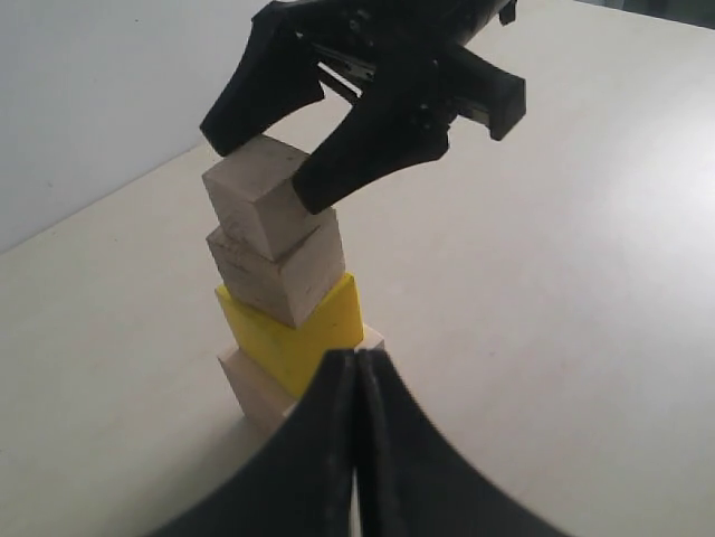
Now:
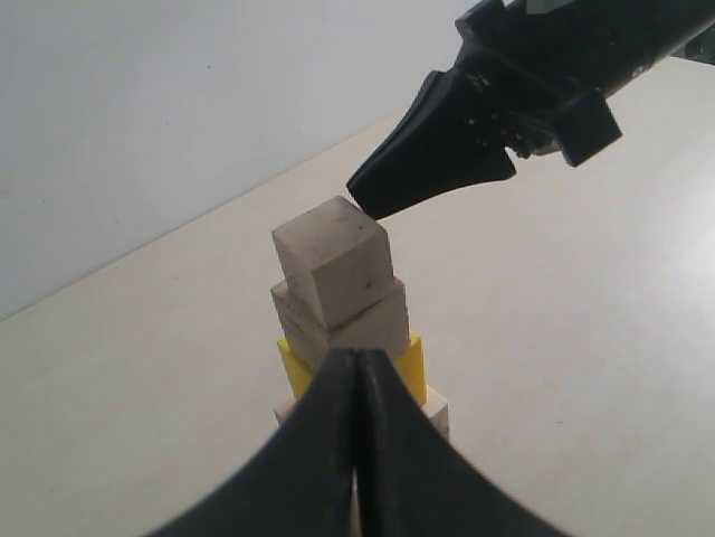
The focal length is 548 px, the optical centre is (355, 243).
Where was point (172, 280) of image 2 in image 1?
[113, 242]
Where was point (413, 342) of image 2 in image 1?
[347, 280]
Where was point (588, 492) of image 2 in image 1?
[518, 412]
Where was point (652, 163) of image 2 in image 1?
[583, 108]
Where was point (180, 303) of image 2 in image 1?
[123, 264]
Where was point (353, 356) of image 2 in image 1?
on the gripper
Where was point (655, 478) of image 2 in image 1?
[579, 395]
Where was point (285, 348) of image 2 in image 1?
[225, 295]
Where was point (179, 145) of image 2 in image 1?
[111, 103]
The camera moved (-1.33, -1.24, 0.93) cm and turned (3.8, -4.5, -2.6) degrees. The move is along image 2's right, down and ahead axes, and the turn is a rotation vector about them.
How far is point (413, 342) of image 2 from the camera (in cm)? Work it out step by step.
Match in image 1: (347, 280)
Lens distortion: small
Without the rotation = (347, 280) rotated by (-3.8, 4.5, 2.6) degrees = (388, 317)
Shift in x = 388 - 413 = -25 px
Pixels from centre = 388 - 355 = 33 px
Depth = (focal length · move right - pixels from centre · move ahead) / shift = (548 · (-1.33) - 33 · 0.93) / (-25) = (-728.84 - 30.69) / (-25) = -759.53 / (-25) = 30.4 cm
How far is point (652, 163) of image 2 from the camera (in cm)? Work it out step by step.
Match in image 1: (583, 108)
Lens distortion: small
Without the rotation = (583, 108) rotated by (-3.8, 4.5, 2.6) degrees = (637, 153)
Shift in x = 637 - 652 = -15 px
Pixels from centre = 637 - 355 = 282 px
Depth = (focal length · move right - pixels from centre · move ahead) / shift = (548 · (-1.33) - 282 · 0.93) / (-15) = (-728.84 - 262.26) / (-15) = -991.1 / (-15) = 66.1 cm
